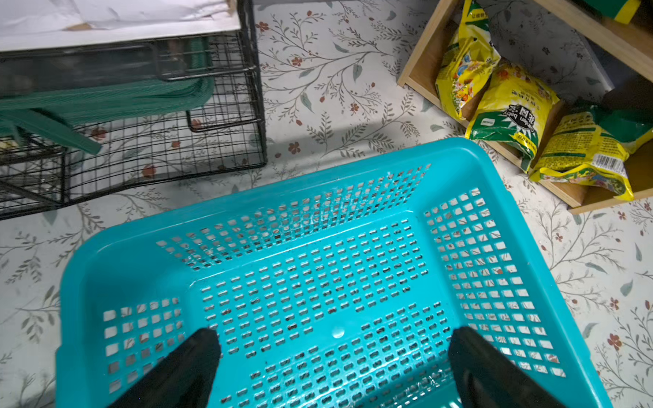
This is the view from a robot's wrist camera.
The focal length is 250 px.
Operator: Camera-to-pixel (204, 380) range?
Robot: It's 8.8 cm away.
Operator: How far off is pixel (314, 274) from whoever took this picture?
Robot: I'd say 28.2 cm.
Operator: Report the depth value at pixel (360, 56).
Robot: I'd estimate 38.0 cm.
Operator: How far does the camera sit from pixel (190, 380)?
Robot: It's about 8.0 cm away.
